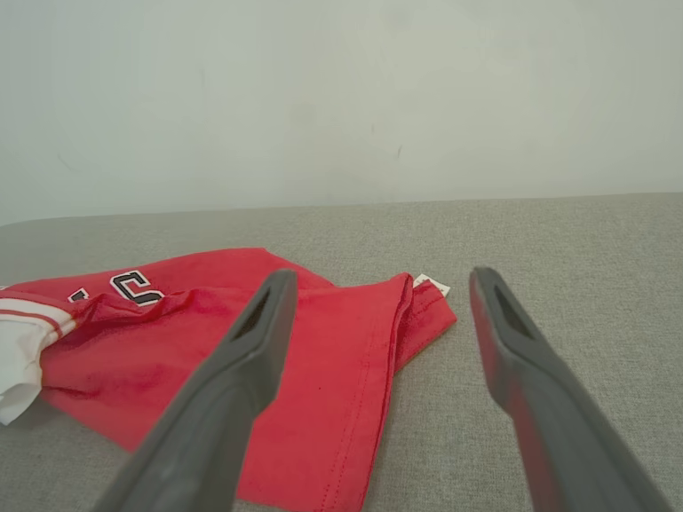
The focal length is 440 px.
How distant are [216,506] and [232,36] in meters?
0.605

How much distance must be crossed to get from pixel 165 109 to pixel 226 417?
669 millimetres

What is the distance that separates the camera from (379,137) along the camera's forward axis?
59.4cm

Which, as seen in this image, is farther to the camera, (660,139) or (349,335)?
(660,139)

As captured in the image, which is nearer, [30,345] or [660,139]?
[30,345]

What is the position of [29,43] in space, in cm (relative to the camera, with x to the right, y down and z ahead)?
(-44.6, -30.6, 65.2)

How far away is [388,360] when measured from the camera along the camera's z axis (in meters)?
0.252

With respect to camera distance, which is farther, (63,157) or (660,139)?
(63,157)

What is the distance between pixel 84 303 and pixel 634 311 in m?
0.386

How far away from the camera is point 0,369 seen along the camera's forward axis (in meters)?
0.293

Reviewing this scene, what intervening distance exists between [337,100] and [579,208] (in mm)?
340

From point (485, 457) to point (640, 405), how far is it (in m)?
0.092

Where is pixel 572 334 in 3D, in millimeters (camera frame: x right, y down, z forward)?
(150, 52, 270)

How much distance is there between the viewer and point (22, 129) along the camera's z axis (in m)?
0.748

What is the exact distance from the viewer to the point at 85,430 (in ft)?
0.956

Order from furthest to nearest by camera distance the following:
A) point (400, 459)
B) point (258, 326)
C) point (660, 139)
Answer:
point (660, 139), point (400, 459), point (258, 326)

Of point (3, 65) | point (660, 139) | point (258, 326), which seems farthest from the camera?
point (3, 65)

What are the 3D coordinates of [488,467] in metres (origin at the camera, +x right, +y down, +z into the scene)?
(0.075, 0.108, 0.220)

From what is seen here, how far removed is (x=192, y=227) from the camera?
0.499 metres

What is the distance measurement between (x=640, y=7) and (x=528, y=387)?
1.798 ft

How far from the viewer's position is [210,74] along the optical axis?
60.6cm

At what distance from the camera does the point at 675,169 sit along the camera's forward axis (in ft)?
1.669

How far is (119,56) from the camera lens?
62.5 centimetres
